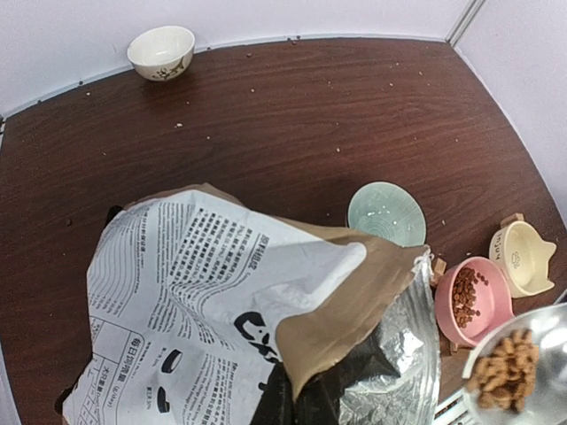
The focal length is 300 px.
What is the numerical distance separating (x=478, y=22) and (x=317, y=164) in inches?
27.66

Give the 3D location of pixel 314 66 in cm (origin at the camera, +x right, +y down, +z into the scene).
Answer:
(4.4, -29.7, 52.1)

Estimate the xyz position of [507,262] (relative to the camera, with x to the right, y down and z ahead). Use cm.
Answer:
(33.4, 6.4, 37.6)

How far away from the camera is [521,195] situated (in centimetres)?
50.2

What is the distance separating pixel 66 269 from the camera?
0.324 m

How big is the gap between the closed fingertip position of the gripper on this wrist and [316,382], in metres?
0.020

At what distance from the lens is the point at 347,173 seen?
0.442 metres

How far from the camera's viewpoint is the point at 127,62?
0.461 metres

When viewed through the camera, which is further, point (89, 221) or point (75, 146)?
point (75, 146)

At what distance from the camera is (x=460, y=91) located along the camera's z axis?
0.584m

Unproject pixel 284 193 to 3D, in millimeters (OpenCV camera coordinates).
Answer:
(-9, -39, 414)

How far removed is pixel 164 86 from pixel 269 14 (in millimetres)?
255

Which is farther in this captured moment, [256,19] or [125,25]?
[256,19]

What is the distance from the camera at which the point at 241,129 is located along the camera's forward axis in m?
0.442

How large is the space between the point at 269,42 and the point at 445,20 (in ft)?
1.704

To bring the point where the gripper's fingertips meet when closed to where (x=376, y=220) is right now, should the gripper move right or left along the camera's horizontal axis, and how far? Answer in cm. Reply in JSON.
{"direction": "right", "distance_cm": 11.3}

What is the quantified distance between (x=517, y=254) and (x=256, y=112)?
1.670 ft

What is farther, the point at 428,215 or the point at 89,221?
the point at 428,215

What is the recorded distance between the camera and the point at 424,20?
2.011 feet

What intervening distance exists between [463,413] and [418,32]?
0.869m

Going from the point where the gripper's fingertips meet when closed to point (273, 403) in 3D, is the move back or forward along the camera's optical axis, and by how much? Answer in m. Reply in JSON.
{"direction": "back", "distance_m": 0.026}

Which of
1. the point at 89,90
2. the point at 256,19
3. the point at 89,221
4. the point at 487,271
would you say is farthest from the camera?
the point at 256,19

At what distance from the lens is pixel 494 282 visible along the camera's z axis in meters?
0.376

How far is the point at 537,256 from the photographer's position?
41.0 cm

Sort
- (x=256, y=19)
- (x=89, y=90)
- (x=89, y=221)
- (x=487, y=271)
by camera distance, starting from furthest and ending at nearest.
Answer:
(x=256, y=19), (x=89, y=90), (x=487, y=271), (x=89, y=221)

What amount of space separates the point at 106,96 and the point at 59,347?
41.4cm

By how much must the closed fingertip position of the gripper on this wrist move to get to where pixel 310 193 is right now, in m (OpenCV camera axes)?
(0.026, -0.092, 0.327)
